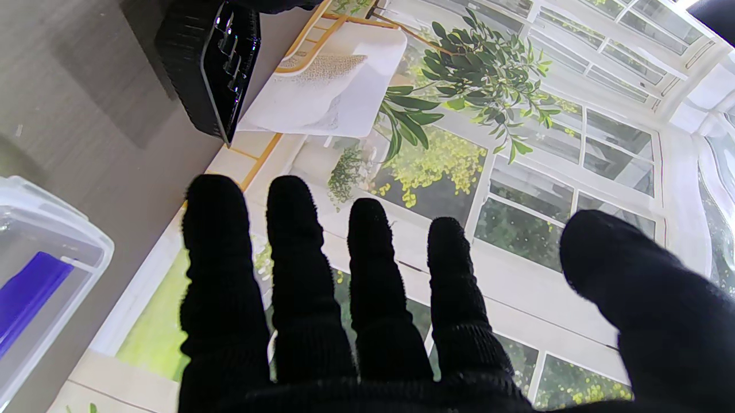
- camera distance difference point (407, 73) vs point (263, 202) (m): 0.117
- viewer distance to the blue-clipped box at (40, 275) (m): 0.212
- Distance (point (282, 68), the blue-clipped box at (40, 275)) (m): 0.456
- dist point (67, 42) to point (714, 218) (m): 1.023
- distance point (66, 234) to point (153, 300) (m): 0.299
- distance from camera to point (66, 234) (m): 0.188
